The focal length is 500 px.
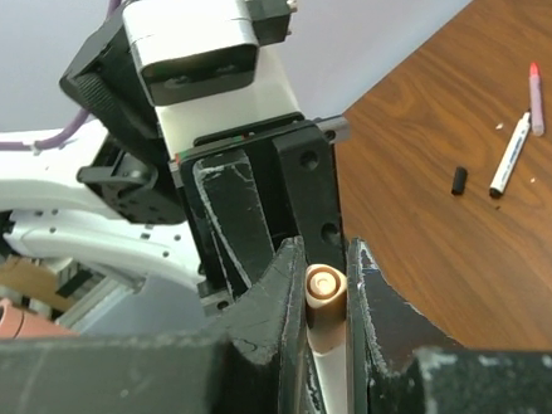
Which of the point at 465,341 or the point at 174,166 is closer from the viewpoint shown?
the point at 174,166

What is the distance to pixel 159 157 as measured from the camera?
0.308 m

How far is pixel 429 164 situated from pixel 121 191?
14.24 inches

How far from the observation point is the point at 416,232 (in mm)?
524

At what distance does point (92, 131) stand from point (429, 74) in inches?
17.75

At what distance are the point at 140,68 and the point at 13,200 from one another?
1.017ft

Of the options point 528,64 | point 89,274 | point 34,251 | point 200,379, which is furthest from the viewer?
point 89,274

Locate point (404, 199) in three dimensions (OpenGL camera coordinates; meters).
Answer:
(0.148, 0.009, -0.559)

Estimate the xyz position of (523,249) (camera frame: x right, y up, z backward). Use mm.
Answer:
(227, -40, -432)

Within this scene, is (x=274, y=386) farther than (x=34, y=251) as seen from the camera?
No

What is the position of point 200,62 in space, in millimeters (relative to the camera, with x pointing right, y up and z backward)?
(-25, 49, -170)

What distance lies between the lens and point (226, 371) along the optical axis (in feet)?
0.135

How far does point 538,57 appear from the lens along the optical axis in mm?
535

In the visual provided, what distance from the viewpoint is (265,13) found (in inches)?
6.88

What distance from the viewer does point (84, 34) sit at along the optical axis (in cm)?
61.4

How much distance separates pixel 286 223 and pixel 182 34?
86 mm

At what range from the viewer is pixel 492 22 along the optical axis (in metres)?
0.616

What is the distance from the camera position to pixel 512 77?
54.5 cm

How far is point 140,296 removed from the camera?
2.643 ft

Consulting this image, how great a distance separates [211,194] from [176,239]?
0.289 m

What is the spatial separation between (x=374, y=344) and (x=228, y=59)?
0.127 metres

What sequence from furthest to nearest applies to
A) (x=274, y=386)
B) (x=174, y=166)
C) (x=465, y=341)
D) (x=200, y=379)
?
(x=465, y=341) > (x=174, y=166) > (x=274, y=386) > (x=200, y=379)

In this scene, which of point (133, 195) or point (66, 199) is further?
point (66, 199)
